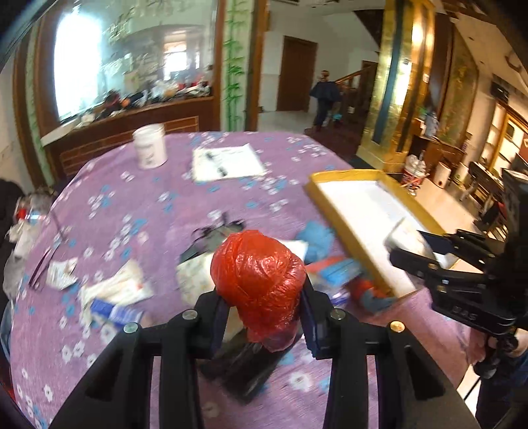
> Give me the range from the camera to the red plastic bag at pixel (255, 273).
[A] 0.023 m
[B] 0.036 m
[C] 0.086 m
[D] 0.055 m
C
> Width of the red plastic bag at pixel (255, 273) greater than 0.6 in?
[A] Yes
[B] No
A
